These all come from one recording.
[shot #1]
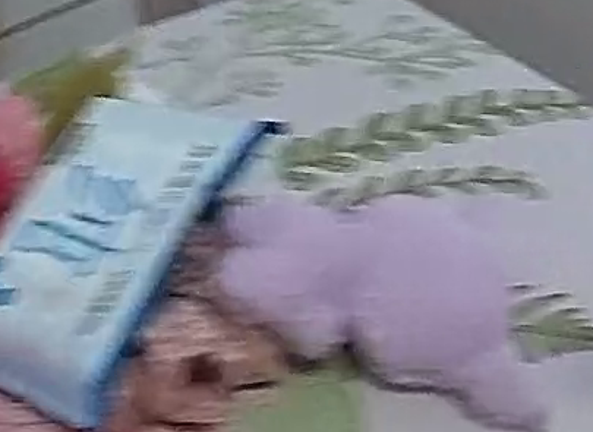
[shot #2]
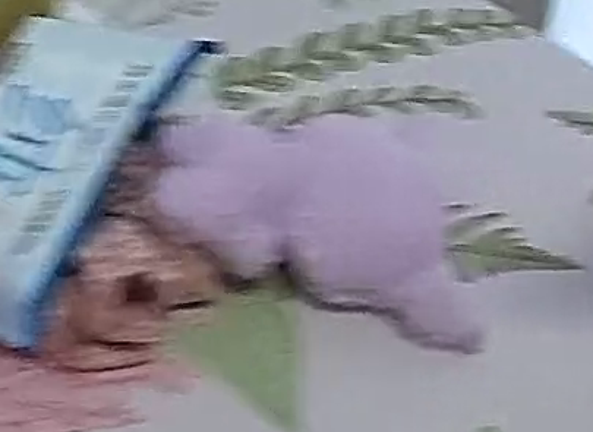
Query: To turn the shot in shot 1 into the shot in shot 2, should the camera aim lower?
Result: Yes
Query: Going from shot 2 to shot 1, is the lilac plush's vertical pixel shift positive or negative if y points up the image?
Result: Negative
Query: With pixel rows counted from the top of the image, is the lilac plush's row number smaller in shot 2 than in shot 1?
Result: Yes
